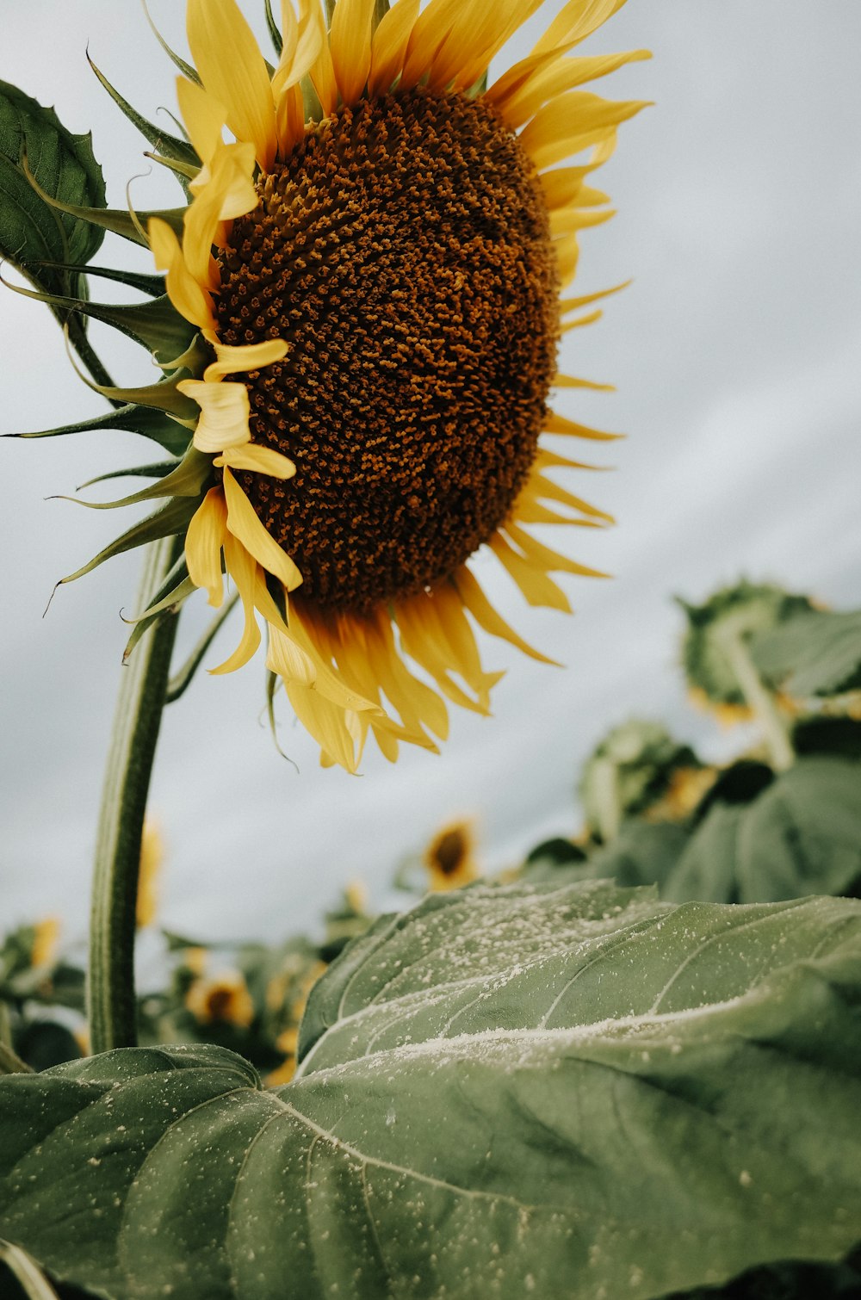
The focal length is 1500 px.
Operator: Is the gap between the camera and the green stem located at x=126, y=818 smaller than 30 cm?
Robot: No.
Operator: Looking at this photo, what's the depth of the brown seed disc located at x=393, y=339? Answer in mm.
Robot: 460 mm.
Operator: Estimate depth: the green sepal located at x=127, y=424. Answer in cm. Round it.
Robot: About 44 cm.
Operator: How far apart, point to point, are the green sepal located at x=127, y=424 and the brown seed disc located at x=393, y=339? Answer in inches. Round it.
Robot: The distance is about 3 in.
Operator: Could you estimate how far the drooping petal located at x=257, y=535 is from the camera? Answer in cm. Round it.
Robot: Estimated at 44 cm.
